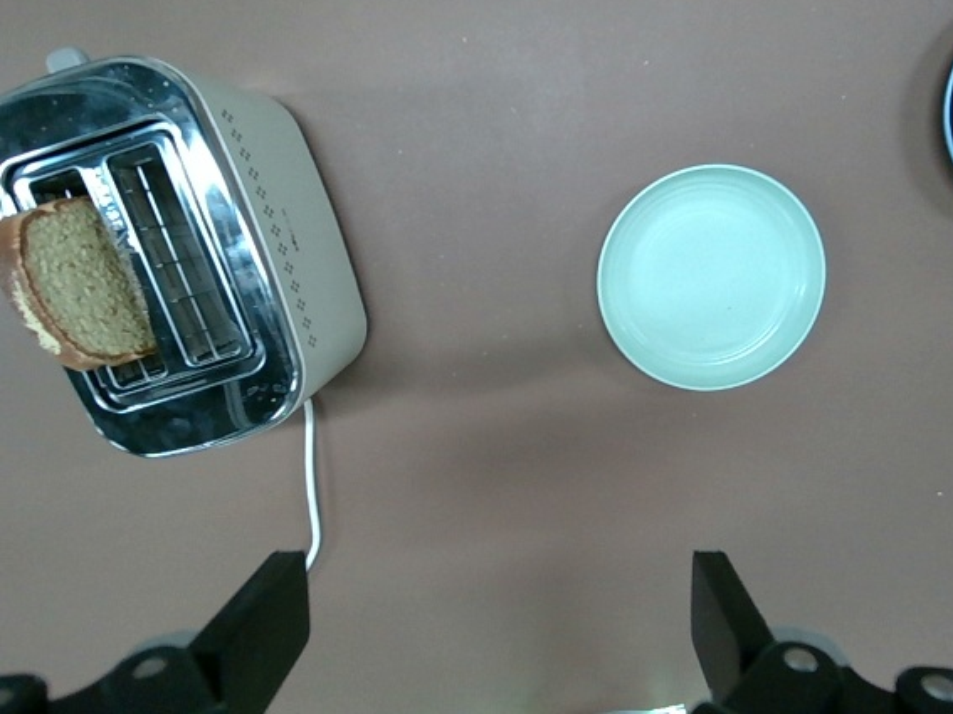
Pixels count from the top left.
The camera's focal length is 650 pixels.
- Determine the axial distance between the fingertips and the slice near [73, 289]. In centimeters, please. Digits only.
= 23.1
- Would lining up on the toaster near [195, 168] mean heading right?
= no
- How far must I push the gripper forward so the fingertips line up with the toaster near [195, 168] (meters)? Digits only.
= 0.245
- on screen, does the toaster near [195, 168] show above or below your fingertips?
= above
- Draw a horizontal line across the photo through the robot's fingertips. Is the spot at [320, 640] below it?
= yes
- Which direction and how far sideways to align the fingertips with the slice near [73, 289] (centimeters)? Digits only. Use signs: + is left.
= 27.4
